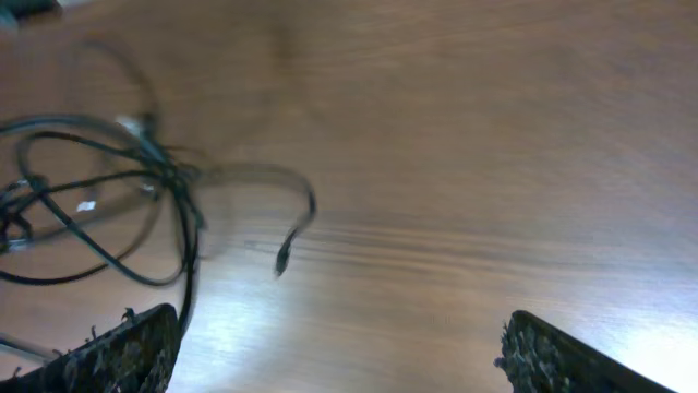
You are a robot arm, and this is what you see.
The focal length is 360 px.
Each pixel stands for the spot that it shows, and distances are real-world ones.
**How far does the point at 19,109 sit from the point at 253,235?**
About 400 mm.

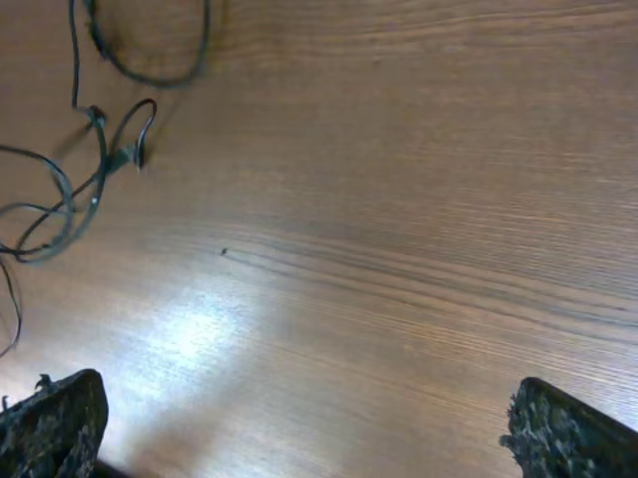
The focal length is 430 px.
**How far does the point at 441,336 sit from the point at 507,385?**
About 52 mm.

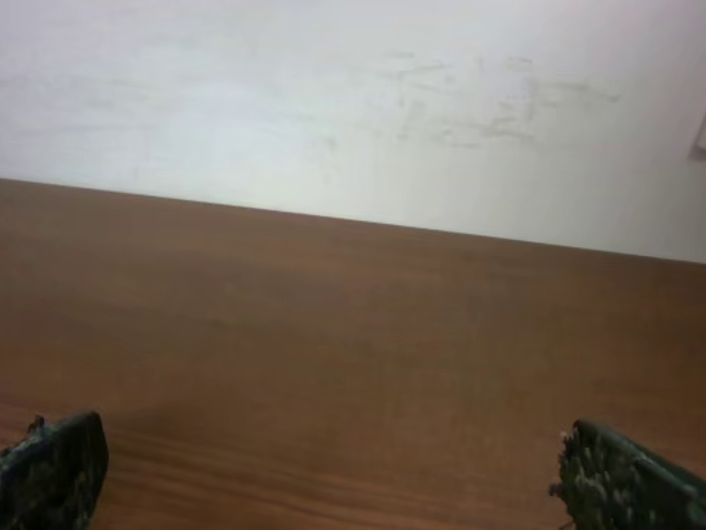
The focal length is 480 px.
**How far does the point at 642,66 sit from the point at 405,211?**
About 302 mm.

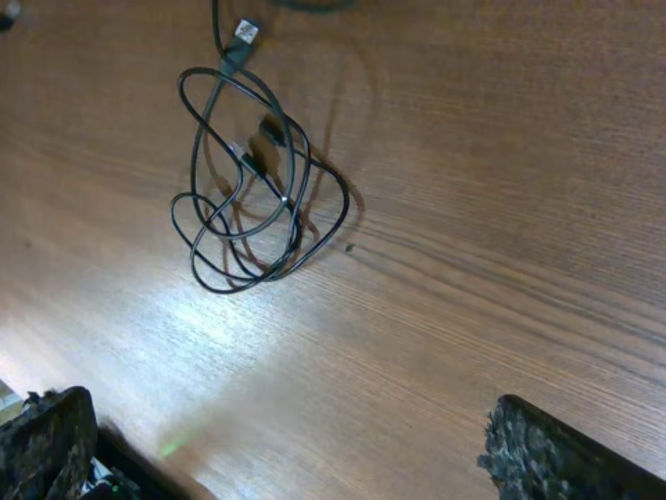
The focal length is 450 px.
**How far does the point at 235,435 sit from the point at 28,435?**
About 362 mm.

